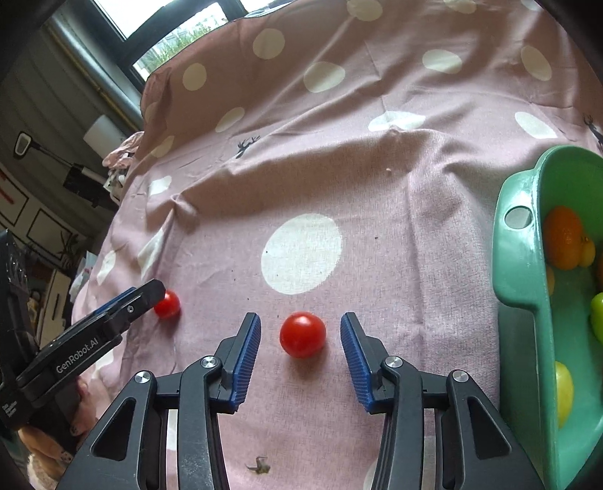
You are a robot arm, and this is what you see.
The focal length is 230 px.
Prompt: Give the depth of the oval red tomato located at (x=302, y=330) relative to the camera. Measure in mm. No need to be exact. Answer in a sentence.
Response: From the viewpoint of this photo, the oval red tomato located at (x=302, y=330) is 127 millimeters away.

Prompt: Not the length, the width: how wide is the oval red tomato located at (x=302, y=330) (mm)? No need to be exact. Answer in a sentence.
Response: Measured across, the oval red tomato located at (x=302, y=330) comes to 27 millimeters.

